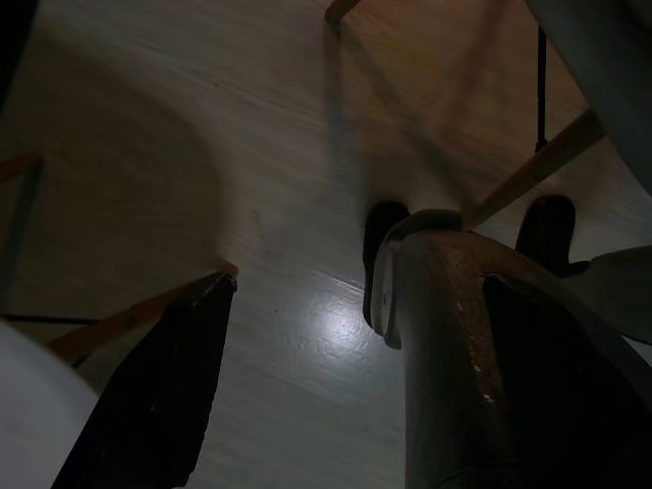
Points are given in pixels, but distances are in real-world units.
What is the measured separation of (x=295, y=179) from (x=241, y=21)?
9.07 inches

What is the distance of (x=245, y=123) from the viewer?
605 millimetres

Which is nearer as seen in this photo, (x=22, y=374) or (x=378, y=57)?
(x=22, y=374)

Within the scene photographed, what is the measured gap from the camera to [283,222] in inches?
24.55

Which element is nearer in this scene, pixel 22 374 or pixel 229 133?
pixel 22 374

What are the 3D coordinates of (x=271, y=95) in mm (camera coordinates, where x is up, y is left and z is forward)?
(214, 84, 598)

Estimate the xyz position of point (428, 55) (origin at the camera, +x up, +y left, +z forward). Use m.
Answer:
(0.268, -0.141, 0.589)

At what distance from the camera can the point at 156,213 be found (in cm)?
62.3

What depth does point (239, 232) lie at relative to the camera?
24.64 inches

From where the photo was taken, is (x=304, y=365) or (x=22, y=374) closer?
(x=22, y=374)

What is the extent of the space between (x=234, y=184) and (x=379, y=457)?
0.486 m

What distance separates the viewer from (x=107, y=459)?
0.063 metres

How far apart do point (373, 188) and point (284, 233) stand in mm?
148

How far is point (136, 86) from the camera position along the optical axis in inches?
23.87

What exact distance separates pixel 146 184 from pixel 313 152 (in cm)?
25.5

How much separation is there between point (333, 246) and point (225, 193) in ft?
0.590

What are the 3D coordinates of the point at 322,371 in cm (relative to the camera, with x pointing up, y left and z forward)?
(-19.9, 1.1, 64.5)

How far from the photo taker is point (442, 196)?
2.007 feet

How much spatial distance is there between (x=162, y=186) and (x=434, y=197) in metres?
0.405

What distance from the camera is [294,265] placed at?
0.630 meters

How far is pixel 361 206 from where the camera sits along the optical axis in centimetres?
61.6
